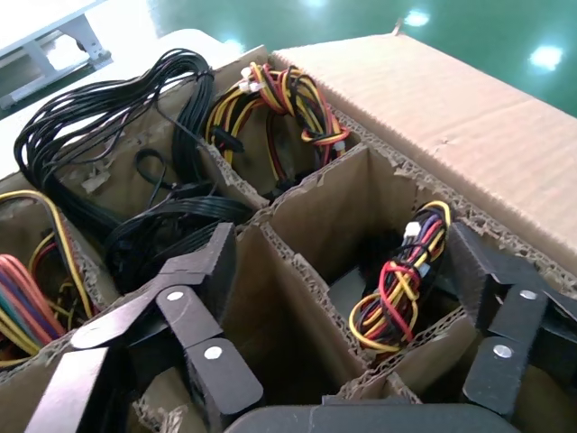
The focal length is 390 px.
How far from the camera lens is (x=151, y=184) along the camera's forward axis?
256mm

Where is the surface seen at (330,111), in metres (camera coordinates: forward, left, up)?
(0.221, -0.024, 0.059)

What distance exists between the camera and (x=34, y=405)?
0.582 ft

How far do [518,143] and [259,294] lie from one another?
165 mm

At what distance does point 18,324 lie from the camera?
0.178 m

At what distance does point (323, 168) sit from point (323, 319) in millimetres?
80

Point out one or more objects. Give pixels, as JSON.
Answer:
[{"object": "power supply", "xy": [353, 292]}]

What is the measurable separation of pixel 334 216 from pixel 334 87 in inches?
2.96

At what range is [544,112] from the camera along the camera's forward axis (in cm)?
23.2

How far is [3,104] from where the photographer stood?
1803 millimetres

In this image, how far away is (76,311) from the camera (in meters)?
0.208

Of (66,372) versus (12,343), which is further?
(12,343)

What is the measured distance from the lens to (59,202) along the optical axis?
0.224 meters

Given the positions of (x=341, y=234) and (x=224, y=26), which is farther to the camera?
(x=224, y=26)

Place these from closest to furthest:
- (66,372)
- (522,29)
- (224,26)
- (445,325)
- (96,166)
(66,372)
(445,325)
(96,166)
(522,29)
(224,26)

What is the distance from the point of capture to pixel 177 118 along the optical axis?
0.250m

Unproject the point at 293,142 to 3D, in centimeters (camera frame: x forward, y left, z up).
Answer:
(29.5, -0.4, 5.5)

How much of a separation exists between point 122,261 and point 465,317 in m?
0.170
